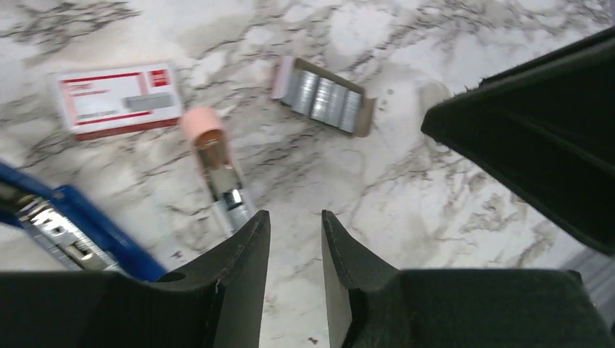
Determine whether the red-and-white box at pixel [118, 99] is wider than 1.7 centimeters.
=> yep
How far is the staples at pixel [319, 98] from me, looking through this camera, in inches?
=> That's 10 inches.
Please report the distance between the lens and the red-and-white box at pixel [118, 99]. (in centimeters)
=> It's roughly 19 centimeters from the lens.
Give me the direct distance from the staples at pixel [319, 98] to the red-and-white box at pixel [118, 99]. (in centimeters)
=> Around 14 centimeters.
